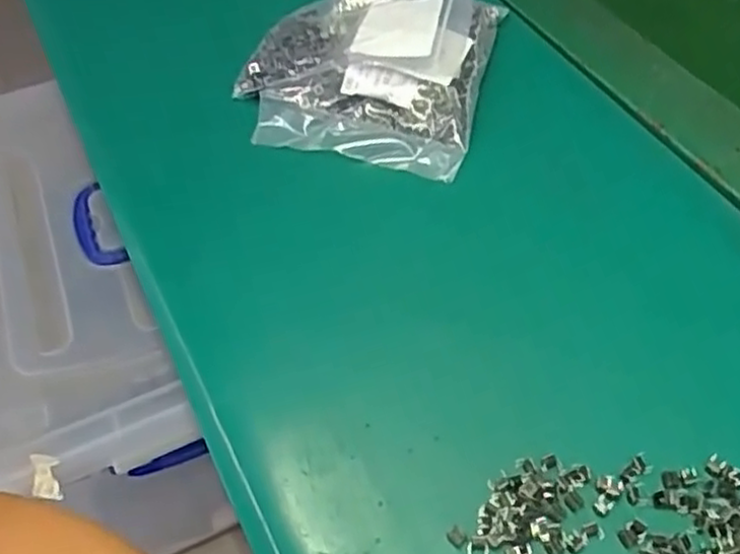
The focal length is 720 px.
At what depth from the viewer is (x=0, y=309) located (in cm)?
96.7

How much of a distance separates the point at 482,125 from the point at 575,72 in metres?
0.076

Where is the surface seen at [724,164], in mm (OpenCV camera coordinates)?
(199, -63, 394)

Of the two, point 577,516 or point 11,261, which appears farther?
point 11,261

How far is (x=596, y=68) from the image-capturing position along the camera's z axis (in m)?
0.472

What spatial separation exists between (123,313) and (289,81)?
48.6 centimetres

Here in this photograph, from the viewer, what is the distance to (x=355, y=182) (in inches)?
17.95

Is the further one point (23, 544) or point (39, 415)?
point (39, 415)

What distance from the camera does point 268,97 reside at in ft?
1.501

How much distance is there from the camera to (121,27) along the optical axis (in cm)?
94.3

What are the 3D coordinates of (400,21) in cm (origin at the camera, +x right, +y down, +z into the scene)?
(1.9, -15.4, 43.9)

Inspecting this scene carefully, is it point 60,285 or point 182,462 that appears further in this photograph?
point 60,285

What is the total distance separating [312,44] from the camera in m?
0.474

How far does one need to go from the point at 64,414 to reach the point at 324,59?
19.63 inches

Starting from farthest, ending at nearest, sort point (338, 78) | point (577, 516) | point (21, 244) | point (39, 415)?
point (21, 244) → point (39, 415) → point (338, 78) → point (577, 516)

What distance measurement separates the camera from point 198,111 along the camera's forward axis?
1044 millimetres

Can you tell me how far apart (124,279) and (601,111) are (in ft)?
2.040

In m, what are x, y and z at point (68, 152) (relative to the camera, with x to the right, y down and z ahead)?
(-0.394, -0.163, 0.990)

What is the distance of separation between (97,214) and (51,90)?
213 millimetres

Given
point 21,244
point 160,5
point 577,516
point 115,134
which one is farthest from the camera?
point 115,134

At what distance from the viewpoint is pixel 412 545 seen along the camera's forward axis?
0.956ft

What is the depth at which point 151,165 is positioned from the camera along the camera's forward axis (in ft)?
3.880

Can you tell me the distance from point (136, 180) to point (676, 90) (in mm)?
980
